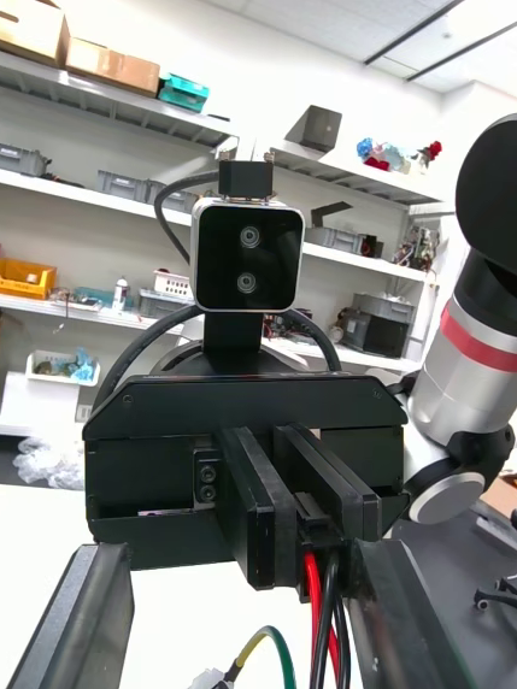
Query: whether the surface at (x=450, y=579) is farther from the viewer than the surface at (x=342, y=252)
True or false?
Result: false
Query: How far from the camera would you say the surface at (x=17, y=190) is (centimetres)?
Result: 250cm
Query: Work out how far the surface at (x=164, y=135) is from the camera's viewpoint. Answer in centimetres.
Result: 273cm
